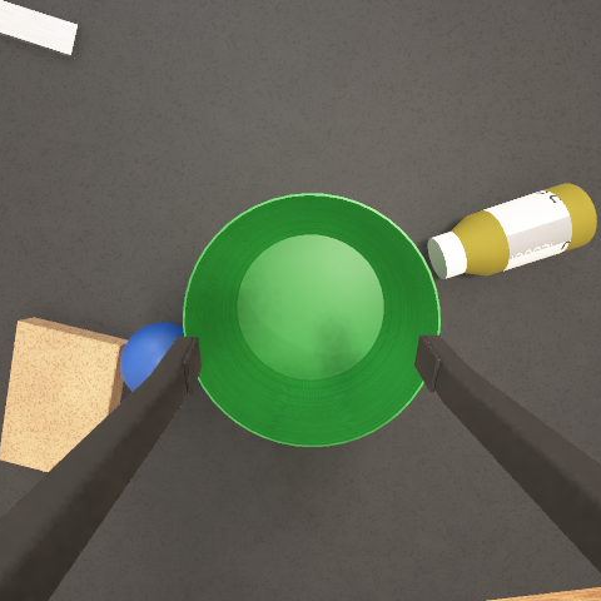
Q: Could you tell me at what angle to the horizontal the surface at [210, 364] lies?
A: 82°
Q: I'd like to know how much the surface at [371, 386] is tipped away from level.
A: 75°
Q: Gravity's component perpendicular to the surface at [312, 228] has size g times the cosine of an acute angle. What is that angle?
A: 68°
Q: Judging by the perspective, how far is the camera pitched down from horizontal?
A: 83°
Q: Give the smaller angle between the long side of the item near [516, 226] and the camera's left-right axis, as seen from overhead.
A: 18°
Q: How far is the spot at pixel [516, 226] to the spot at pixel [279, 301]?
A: 16 cm
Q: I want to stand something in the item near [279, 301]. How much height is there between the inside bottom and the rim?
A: 7 cm
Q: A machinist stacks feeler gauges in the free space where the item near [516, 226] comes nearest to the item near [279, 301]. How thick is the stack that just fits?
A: 3 cm
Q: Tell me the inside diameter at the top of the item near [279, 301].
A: 15 cm
